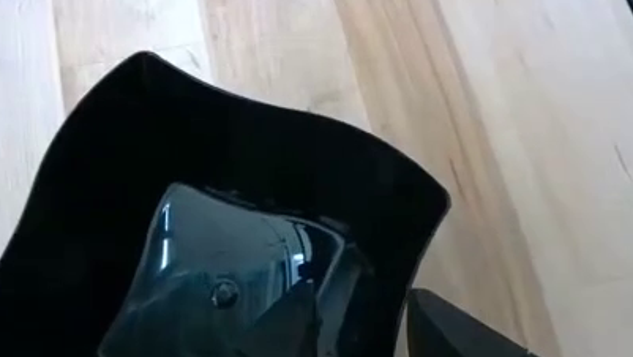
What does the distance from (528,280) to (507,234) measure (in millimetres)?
18

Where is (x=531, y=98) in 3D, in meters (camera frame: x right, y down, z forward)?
(0.088, -0.032, 0.211)

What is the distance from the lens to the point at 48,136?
0.603 ft

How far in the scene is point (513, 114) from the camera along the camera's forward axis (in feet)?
0.679

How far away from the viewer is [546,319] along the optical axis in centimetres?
17.4

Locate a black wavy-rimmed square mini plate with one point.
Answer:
[191,201]

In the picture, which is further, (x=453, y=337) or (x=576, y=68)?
(x=576, y=68)

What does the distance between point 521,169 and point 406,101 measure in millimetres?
52

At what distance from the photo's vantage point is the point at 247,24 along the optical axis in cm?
21.2

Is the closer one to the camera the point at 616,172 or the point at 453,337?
the point at 453,337

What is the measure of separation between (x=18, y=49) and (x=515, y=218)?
19.7 centimetres

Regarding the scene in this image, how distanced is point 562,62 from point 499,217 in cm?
8.0

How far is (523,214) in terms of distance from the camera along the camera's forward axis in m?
0.190

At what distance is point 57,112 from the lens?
0.188 m

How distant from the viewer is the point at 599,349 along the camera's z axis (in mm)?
171

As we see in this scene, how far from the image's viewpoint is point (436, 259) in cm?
17.9

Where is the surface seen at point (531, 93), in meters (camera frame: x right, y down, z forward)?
(0.088, -0.034, 0.212)

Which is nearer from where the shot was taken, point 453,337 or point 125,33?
point 453,337
